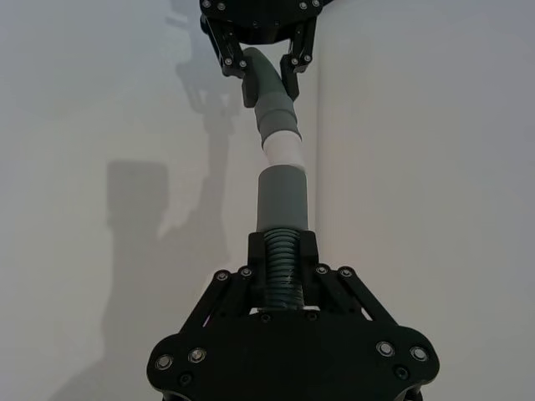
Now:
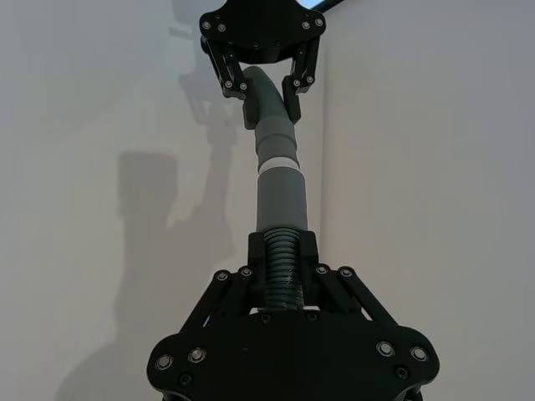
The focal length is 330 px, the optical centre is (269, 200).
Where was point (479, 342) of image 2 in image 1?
[475, 328]
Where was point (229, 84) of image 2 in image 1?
[229, 62]
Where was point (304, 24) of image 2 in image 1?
[302, 5]
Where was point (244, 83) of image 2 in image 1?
[244, 60]
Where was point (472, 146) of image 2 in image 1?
[464, 138]
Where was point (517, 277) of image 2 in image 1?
[511, 263]
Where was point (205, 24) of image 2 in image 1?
[205, 3]
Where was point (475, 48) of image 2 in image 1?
[465, 44]
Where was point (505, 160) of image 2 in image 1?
[496, 150]
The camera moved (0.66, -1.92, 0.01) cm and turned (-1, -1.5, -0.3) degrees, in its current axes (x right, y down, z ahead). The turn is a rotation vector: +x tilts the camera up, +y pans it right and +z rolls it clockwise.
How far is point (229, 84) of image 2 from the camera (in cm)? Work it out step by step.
Same point in image 1: (229, 62)
Lens distortion: small
Without the rotation = (229, 62) rotated by (1, 1.5, 0.3) degrees = (238, 55)
Parallax in y = 55 - 84 = -29 px
Pixels from centre = 55 - 200 = -145 px
Depth = (focal length * move down - pixels from centre * move ahead) / parallax = (330 * (-1.92) - (-145) * 0.01) / (-29) = (-633.6 - (-1.45)) / (-29) = -632.15 / (-29) = 21.8 cm
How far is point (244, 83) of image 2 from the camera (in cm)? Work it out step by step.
Same point in image 1: (244, 60)
Lens distortion: small
Without the rotation = (244, 60) rotated by (1, 1.5, 0.3) degrees = (253, 53)
Parallax in y = 53 - 83 = -30 px
Pixels from centre = 53 - 200 = -147 px
Depth = (focal length * move down - pixels from centre * move ahead) / parallax = (330 * (-1.92) - (-147) * 0.01) / (-30) = (-633.6 - (-1.47)) / (-30) = -632.13 / (-30) = 21.1 cm
